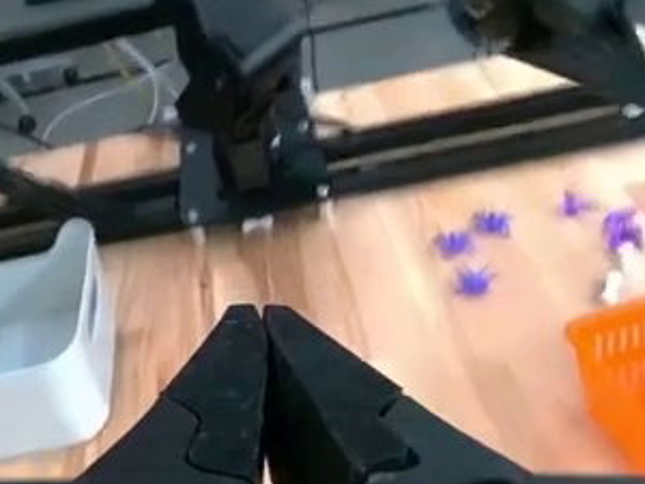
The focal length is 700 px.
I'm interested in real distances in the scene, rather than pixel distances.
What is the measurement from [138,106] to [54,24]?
1.75 m

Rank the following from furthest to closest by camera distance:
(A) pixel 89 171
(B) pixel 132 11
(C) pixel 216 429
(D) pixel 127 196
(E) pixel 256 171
1. (B) pixel 132 11
2. (A) pixel 89 171
3. (D) pixel 127 196
4. (E) pixel 256 171
5. (C) pixel 216 429

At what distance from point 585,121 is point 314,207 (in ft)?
0.76

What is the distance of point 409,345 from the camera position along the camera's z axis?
46.5 centimetres

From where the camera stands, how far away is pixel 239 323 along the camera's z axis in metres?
0.10

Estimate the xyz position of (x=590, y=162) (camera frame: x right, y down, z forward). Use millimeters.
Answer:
(207, -64, 589)

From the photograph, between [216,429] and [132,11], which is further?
[132,11]

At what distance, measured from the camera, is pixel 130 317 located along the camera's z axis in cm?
51.0

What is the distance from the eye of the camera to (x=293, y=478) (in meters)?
0.08

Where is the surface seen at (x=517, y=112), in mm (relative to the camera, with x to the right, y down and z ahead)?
(163, -112, 630)

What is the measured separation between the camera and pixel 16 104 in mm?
2683

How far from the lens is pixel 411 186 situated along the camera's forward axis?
23.33 inches

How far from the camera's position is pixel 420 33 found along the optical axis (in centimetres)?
270.2

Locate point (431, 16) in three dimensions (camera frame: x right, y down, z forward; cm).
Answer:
(41.4, -88.9, 280.8)

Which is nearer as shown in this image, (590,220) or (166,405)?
(166,405)

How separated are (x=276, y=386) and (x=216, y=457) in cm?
2.4

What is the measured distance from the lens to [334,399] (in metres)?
0.07

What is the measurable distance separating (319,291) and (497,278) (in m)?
0.12

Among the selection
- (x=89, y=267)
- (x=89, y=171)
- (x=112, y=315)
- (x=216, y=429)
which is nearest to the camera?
(x=216, y=429)

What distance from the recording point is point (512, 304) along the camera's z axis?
482mm

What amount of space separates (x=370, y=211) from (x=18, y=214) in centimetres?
31.0

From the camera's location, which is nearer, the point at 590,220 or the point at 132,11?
the point at 590,220

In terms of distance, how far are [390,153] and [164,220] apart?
0.663ft
